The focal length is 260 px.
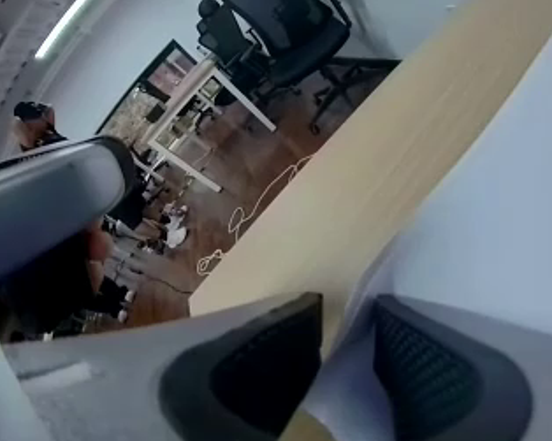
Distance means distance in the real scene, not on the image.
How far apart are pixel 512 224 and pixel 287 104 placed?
95.93 inches

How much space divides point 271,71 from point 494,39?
5.415 feet

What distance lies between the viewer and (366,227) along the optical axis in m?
0.153

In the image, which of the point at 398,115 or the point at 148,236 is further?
the point at 148,236

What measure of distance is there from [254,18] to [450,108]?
1.738m

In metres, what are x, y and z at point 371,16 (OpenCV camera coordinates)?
(0.478, -1.108, 1.103)

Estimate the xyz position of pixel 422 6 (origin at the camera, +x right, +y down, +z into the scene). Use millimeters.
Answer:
(588, -904, 767)

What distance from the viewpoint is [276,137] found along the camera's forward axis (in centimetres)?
215.6

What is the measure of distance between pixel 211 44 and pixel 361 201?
11.811 ft

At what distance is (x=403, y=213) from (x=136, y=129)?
5147 millimetres

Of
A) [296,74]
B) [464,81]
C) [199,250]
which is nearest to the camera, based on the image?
[464,81]

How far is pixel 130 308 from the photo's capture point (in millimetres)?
2951

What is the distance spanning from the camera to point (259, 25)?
141.6 cm

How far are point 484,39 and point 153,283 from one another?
302.0 centimetres

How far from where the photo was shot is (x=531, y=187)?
0.088 m

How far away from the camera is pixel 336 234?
6.64 inches

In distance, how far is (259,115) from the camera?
2.158 meters

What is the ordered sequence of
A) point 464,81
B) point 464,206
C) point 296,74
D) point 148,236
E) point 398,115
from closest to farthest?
point 464,206 → point 464,81 → point 398,115 → point 296,74 → point 148,236

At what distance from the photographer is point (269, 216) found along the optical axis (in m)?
0.236

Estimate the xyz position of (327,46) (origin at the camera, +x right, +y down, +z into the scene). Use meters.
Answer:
(0.240, -0.915, 1.188)

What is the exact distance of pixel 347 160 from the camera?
0.632 feet

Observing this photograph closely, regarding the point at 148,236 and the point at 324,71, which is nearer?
the point at 324,71

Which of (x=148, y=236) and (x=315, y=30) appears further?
(x=148, y=236)
